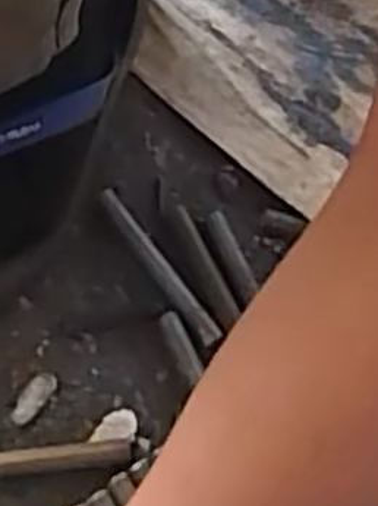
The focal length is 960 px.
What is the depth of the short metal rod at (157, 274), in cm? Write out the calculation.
Edges: (100, 193), (214, 342)
True span ≈ 9.5 cm
Span in the image = √((214 − 100)² + (342 − 193)²) = 188 px
Distance from the camera = focal length × true span / span in the image = 960 × 9.5 / 188 = 48.5 cm
